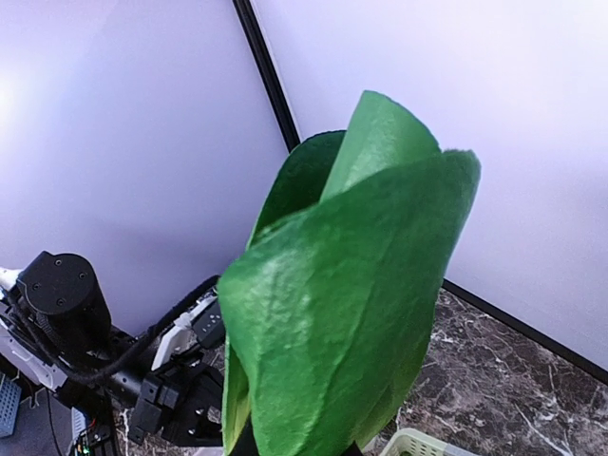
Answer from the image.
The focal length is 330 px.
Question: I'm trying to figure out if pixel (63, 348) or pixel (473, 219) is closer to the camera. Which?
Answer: pixel (63, 348)

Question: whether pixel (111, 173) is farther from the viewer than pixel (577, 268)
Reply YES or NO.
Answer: YES

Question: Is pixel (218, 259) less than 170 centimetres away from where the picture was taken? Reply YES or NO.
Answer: YES

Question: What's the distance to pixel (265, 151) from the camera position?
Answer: ~83.5 centimetres

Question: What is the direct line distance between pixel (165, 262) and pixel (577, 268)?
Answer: ~84.6 centimetres

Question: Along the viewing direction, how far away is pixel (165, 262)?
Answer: ~77.8 centimetres

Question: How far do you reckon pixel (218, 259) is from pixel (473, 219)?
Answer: ~63.4 centimetres

